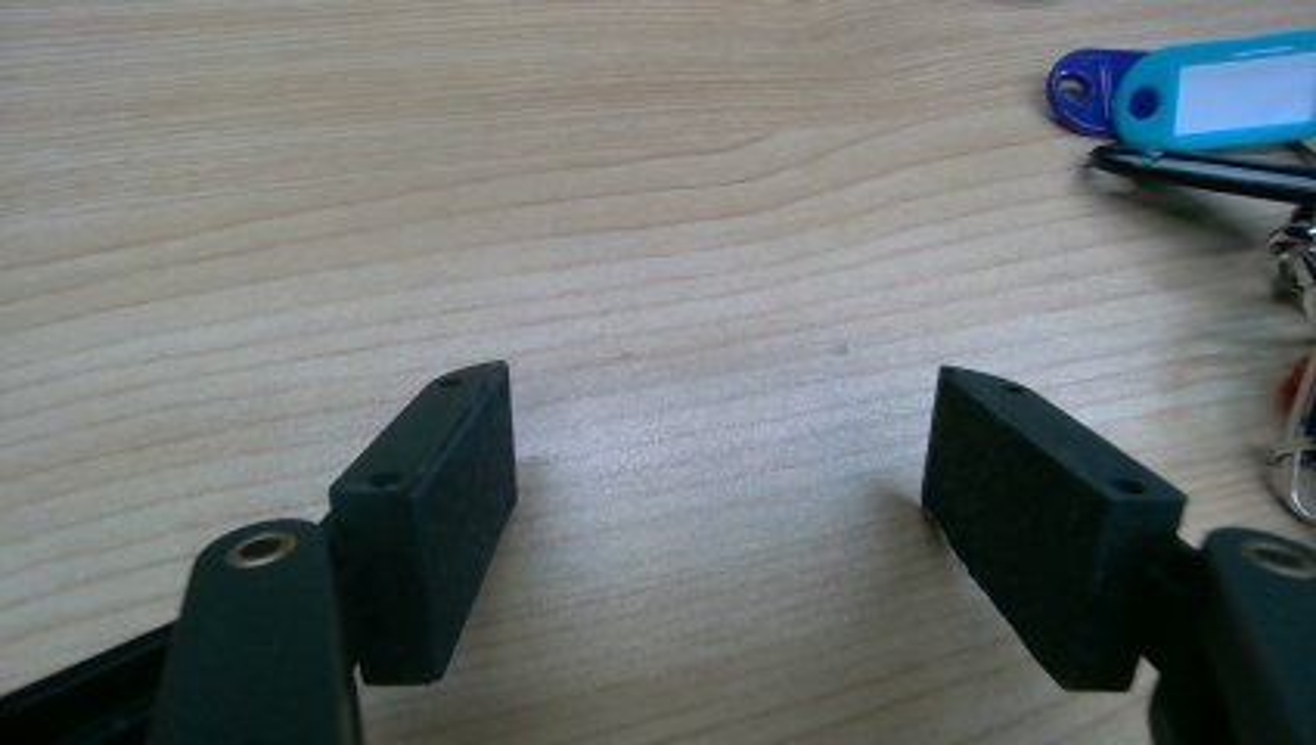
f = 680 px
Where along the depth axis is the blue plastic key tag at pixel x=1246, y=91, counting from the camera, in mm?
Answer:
143 millimeters
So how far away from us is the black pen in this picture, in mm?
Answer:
126 millimeters
